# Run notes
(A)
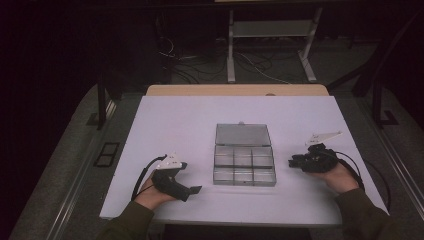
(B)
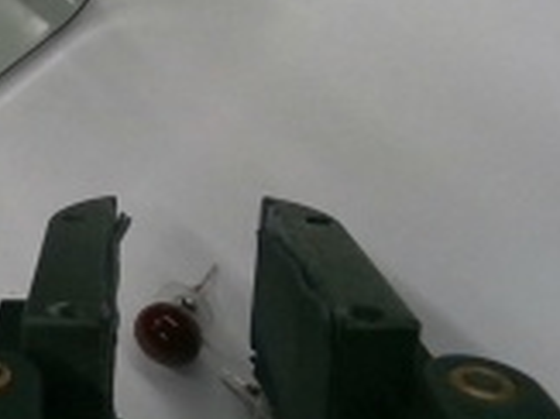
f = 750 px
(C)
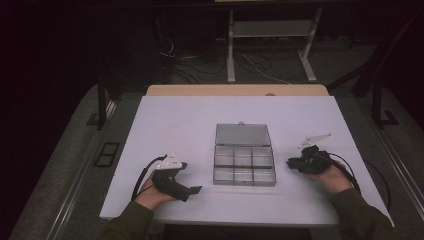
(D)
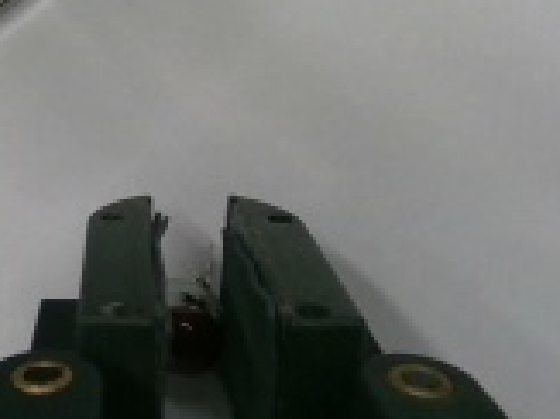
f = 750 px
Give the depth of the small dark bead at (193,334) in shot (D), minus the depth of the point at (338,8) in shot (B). -6.8 cm
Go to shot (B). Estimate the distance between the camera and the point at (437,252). ~13.8 cm
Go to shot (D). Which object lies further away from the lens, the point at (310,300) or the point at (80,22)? the point at (80,22)
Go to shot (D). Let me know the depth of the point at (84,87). ~12.2 cm
